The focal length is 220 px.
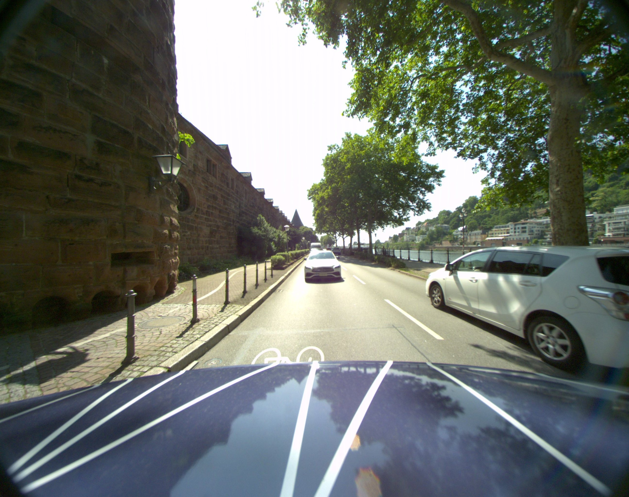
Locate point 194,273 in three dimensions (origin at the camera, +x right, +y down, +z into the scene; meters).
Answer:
(-6.13, 1.13, 11.21)

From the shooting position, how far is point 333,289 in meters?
9.46

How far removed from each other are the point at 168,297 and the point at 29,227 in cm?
367

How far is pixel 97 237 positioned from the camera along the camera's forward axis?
4425 millimetres

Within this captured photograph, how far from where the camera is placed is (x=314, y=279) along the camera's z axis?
10888 mm

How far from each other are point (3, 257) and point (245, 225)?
2067 centimetres

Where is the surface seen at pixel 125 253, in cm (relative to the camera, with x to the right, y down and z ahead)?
(-426, 6, 493)

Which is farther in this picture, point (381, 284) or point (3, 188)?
point (381, 284)

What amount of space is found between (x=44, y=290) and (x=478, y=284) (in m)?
7.78

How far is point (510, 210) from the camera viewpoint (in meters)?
9.48

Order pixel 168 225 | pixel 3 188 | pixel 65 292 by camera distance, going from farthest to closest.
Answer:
pixel 168 225, pixel 65 292, pixel 3 188

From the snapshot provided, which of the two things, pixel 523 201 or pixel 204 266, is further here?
pixel 204 266

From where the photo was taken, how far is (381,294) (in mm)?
8362

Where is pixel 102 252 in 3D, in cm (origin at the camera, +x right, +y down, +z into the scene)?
(-439, 2, 453)

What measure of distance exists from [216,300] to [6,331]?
3718mm

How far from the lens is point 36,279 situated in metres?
3.73

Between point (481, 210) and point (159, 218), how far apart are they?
13498mm

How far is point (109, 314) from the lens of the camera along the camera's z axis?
4785mm

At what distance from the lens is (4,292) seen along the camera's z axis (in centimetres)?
346

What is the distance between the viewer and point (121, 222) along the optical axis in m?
4.89

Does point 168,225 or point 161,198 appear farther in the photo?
point 168,225

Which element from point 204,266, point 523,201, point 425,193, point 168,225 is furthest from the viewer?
point 425,193

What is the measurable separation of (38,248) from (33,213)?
591 millimetres
